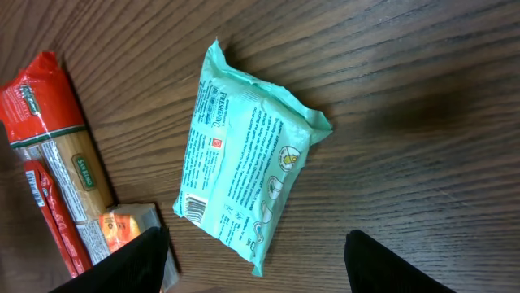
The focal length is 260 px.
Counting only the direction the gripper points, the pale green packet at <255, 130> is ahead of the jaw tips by 51 millimeters.
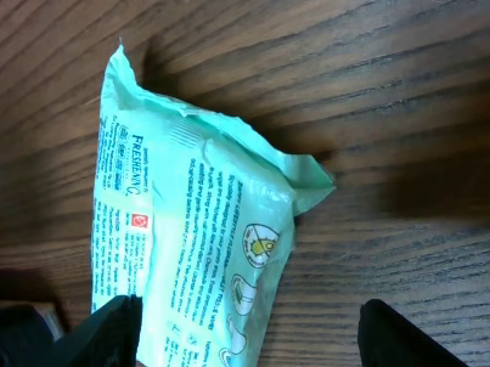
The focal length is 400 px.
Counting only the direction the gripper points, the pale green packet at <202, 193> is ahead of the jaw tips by 24 millimeters.
